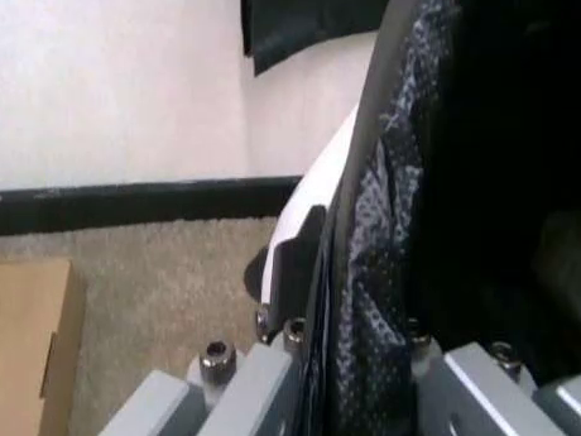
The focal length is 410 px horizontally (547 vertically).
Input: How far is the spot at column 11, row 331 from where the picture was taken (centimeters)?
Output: Around 37.8 cm.
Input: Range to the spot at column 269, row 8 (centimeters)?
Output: Around 34.5 cm.
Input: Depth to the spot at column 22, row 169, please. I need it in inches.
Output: Around 18.2 in.
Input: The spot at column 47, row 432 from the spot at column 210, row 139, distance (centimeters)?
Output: Around 27.8 cm.
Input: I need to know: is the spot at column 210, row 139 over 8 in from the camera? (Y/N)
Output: Y.
